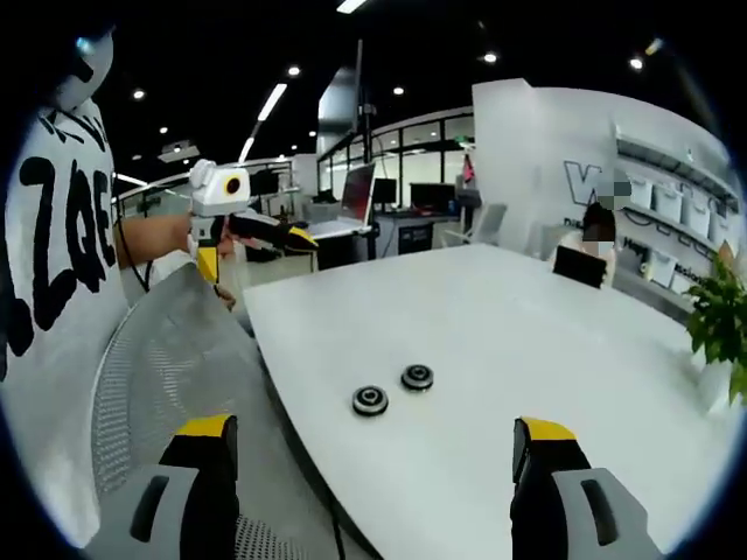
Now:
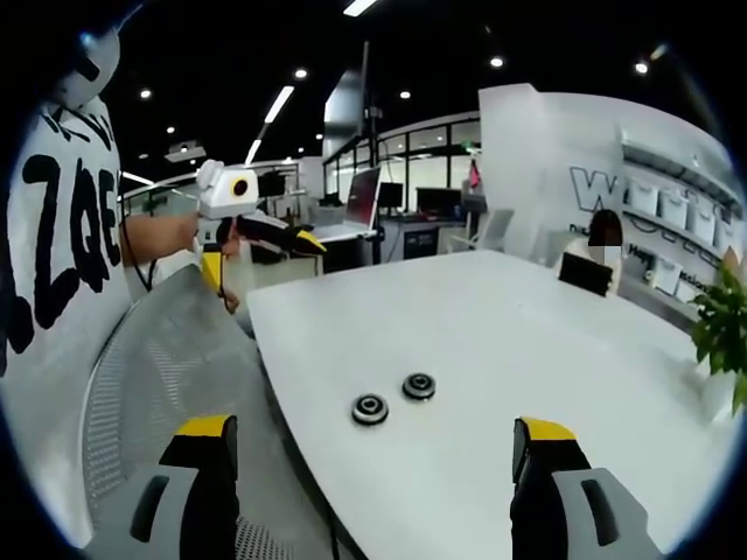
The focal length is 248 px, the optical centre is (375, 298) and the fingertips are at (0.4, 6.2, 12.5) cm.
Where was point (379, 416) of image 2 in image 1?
[380, 407]
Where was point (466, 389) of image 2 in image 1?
[463, 380]
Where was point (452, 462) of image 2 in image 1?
[452, 451]
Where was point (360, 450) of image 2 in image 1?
[360, 442]
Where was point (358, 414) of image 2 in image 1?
[359, 405]
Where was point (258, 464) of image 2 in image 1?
[259, 460]
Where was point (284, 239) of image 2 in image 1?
[276, 236]
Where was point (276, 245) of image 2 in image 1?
[268, 242]
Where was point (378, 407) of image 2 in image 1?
[378, 398]
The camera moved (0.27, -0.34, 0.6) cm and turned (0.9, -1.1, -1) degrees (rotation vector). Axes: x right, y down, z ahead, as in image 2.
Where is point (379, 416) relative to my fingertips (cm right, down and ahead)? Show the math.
Same point in image 1: (380, 407)
Lens distortion: small
Corrected for the turn = (380, 407) rotated by (-0.9, 1.1, 1) degrees = (383, 412)
Shift in x = 383 - 379 = 4 px, too small to triangulate
Depth ≈ 25.9 cm
Right of the camera ≈ 0.5 cm
Down from the camera ≈ 13.4 cm
From the fingertips = (right, down, depth) - fingertips = (0.5, 13.4, 25.9) - (0.4, 6.2, 12.5) = (0.1, 7.2, 13.4) cm
Is that point where the fingertips would close? no
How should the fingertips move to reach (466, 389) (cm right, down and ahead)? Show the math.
Same point in image 1: (463, 380)
Lens distortion: small
Corrected for the turn = (463, 380) rotated by (-0.9, 1.1, 1) degrees = (467, 387)
Shift in y = 387 - 389 = -2 px, too small to triangulate
Depth ≈ 31.7 cm
Right of the camera ≈ 12.7 cm
Down from the camera ≈ 12.8 cm
From the fingertips = (right, down, depth) - fingertips = (12.7, 12.8, 31.7) - (0.4, 6.2, 12.5) = (12.3, 6.6, 19.2) cm
Is that point where the fingertips would close? no
